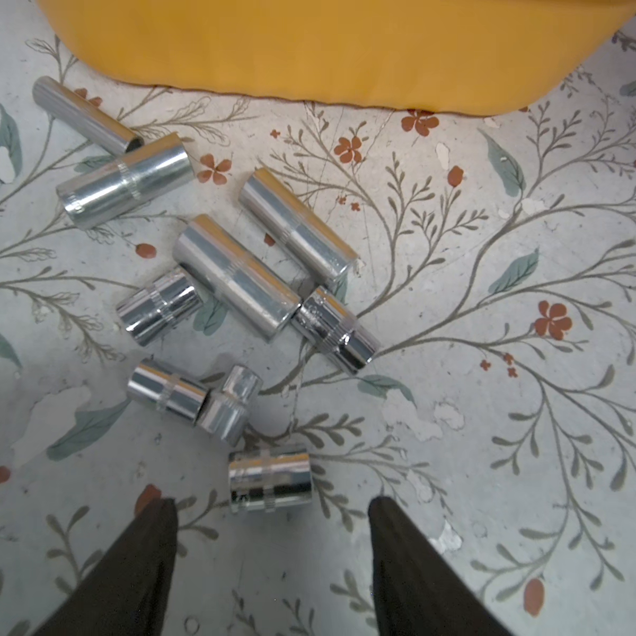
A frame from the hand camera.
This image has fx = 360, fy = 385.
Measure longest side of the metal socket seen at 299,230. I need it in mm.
49 mm
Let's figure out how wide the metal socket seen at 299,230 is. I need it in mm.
17 mm
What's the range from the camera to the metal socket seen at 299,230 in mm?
132 mm
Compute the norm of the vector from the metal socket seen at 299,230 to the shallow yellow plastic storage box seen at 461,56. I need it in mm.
80 mm
